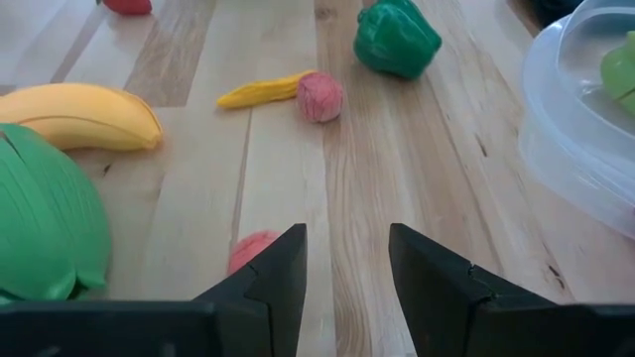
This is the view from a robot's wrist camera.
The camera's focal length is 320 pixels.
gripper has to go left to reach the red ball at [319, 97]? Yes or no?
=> Yes.
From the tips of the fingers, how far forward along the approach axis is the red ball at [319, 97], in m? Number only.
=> 0.095
